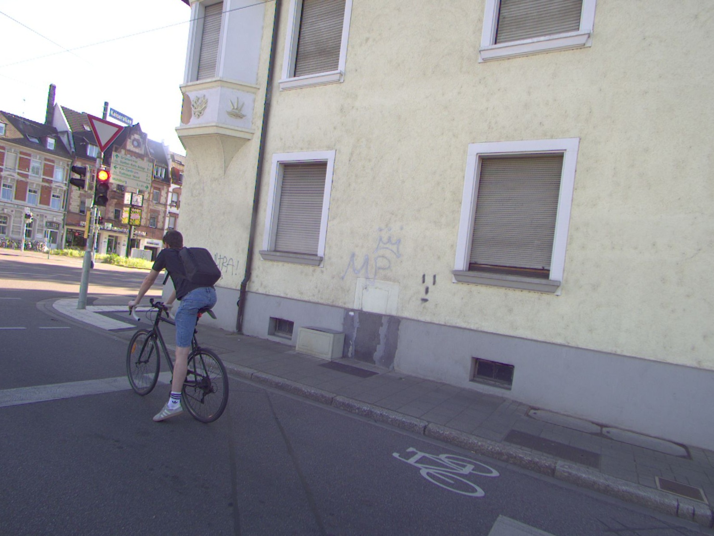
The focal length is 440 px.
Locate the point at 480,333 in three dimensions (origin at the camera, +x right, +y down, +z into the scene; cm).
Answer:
(183, 94, 654)

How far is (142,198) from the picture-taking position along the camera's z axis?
110ft

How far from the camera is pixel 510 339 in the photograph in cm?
633

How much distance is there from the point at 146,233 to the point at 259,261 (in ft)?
203

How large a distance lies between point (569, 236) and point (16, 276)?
58.5ft

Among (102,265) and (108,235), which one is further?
(108,235)

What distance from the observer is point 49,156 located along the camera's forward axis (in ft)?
170

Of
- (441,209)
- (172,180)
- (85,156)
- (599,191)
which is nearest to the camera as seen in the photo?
(599,191)

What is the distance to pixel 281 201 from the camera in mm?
8932

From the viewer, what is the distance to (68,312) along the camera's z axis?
31.1ft

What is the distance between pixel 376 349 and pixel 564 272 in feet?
10.1

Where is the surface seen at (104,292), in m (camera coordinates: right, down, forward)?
(-8.49, 0.81, 14.64)

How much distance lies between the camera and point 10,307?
9.10 m

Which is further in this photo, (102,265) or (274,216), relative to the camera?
(102,265)

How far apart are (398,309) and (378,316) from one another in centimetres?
37

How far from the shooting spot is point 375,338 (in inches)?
291

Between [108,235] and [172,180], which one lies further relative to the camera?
[172,180]

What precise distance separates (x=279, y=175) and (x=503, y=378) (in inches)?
237

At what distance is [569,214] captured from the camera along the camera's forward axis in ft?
20.1

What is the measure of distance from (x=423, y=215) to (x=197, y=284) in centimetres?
413

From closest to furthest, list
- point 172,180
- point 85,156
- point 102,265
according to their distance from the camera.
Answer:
point 102,265
point 85,156
point 172,180

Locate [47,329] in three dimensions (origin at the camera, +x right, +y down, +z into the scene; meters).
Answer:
(-5.40, 1.03, 7.56)

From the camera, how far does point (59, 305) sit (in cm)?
1036
